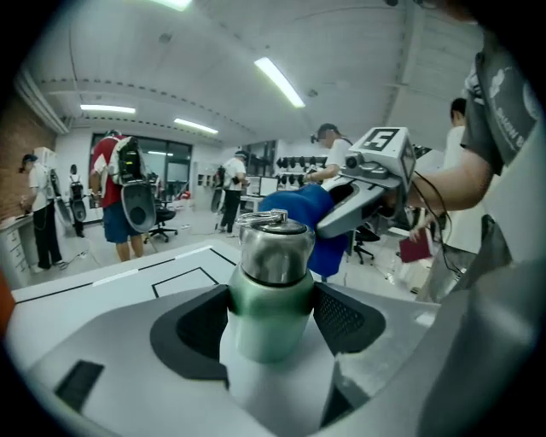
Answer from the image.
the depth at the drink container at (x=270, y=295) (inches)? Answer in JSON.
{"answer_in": 2.7}
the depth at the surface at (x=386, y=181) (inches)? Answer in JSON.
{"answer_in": 5.0}
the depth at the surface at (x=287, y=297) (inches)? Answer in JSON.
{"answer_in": 2.7}
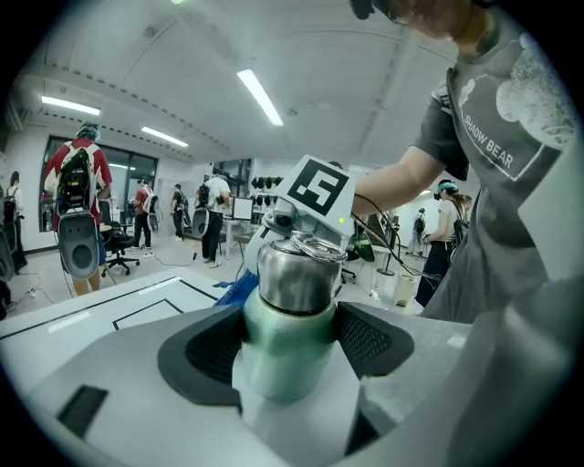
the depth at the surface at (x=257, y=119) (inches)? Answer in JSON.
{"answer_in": 91.3}
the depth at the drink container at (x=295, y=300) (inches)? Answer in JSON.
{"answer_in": 2.6}
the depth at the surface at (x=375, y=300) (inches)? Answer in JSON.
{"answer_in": 63.9}
